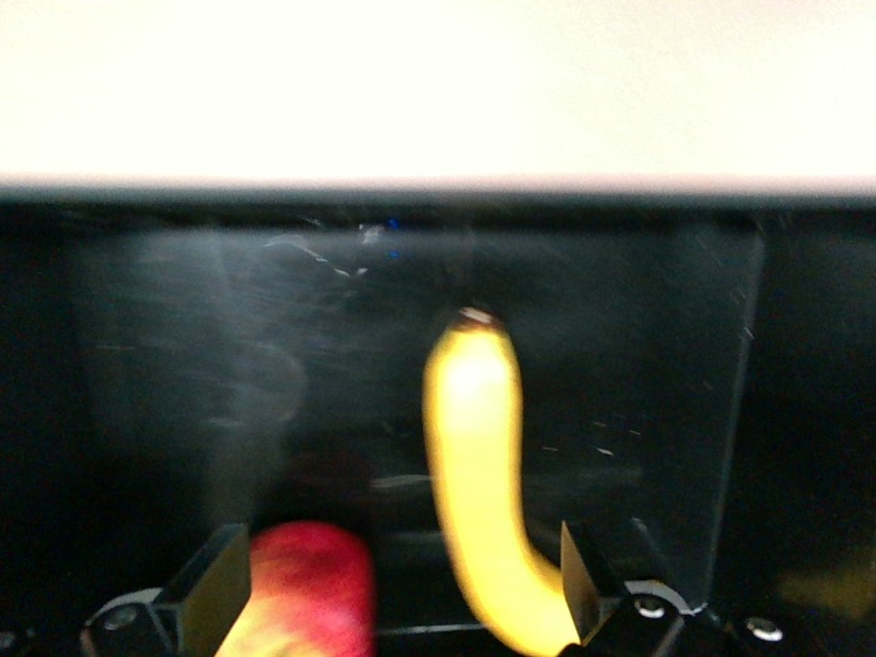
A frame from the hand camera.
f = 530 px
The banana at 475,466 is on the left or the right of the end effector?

right

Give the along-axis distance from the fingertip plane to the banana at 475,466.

6.4 cm

